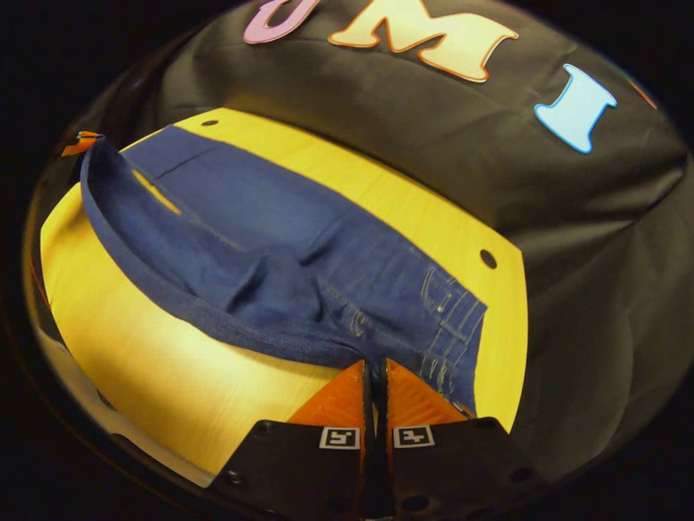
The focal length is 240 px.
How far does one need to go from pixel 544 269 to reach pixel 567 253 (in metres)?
0.113

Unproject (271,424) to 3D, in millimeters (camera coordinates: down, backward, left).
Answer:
(71, -65, 32)

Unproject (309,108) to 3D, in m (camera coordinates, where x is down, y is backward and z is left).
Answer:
(-0.429, -0.458, 0.109)

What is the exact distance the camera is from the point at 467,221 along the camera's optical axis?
52.7cm

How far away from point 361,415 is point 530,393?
36.81 inches

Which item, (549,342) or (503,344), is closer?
(503,344)

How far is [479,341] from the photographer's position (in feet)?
1.054

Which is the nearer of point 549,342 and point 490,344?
point 490,344

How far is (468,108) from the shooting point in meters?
0.329

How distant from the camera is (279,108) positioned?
1.564ft

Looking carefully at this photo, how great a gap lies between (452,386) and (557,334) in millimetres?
675

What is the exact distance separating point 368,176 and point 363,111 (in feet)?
0.604

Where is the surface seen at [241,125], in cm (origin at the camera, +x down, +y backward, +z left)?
(-42.1, -48.9, 30.6)

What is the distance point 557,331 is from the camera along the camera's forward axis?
53.7 cm

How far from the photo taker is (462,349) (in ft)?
0.986

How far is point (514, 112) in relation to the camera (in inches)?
11.12

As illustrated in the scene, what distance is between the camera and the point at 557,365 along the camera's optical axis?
1.545 feet

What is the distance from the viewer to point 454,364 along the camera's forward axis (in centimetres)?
28.0

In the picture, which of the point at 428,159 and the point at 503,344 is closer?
the point at 503,344

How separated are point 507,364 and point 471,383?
11.7 centimetres

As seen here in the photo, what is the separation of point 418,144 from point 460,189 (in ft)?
0.543
